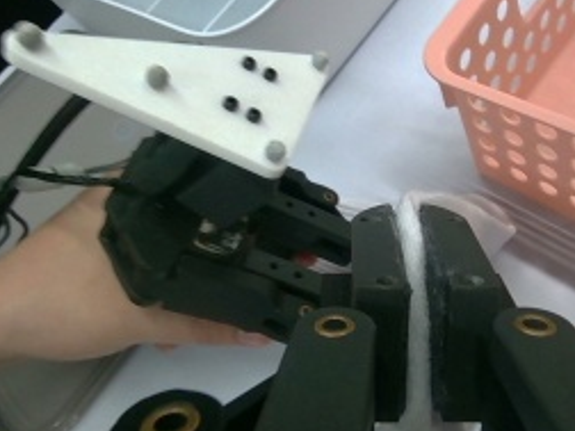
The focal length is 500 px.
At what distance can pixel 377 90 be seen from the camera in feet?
1.00

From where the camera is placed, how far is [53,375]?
308mm

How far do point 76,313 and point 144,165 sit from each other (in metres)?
0.07

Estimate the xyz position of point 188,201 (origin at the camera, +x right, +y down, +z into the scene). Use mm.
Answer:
(-31, -4, 167)

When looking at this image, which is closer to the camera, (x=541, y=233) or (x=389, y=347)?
(x=389, y=347)

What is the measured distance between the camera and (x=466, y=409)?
75mm

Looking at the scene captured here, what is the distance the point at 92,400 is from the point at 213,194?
0.613ft

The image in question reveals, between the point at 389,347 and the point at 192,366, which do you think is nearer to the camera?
the point at 389,347

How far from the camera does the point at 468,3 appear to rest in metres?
0.20

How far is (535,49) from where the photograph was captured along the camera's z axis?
9.26 inches

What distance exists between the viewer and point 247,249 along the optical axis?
0.618 ft

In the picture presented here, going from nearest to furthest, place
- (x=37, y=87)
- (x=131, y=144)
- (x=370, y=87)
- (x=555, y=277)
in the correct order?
(x=555, y=277), (x=370, y=87), (x=131, y=144), (x=37, y=87)

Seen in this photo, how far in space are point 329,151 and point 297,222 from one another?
0.337 ft

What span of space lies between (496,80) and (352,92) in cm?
10.6

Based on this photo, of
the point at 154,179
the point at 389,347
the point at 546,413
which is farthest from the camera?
the point at 154,179

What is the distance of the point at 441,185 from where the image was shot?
257 millimetres

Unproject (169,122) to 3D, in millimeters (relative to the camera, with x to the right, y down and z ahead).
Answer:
(-30, -25, 138)

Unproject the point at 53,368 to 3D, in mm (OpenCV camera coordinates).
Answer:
(-134, 89, 310)

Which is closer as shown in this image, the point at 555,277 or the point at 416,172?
the point at 555,277

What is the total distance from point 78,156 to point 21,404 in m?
0.18

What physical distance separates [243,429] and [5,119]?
47.2 centimetres

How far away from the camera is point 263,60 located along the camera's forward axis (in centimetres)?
15.9

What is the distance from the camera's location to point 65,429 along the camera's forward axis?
0.940 feet
